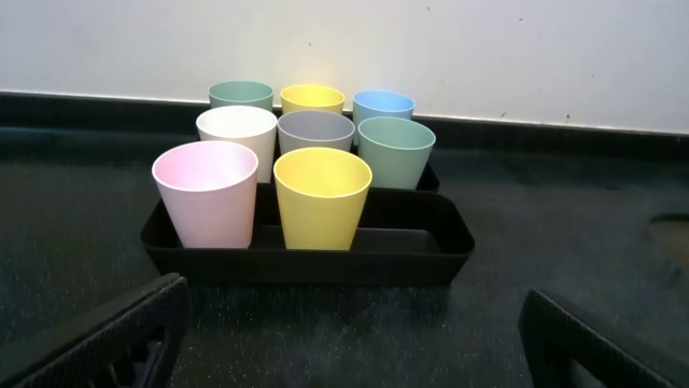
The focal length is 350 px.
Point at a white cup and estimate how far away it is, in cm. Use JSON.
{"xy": [240, 124], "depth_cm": 35.3}
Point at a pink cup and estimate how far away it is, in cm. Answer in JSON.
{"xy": [205, 171], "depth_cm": 28.7}
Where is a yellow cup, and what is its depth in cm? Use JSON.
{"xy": [324, 176], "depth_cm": 30.0}
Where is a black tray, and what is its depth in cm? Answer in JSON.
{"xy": [391, 254], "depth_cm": 26.4}
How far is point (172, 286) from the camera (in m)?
0.10
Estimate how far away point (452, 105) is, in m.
0.49
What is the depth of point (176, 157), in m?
0.27
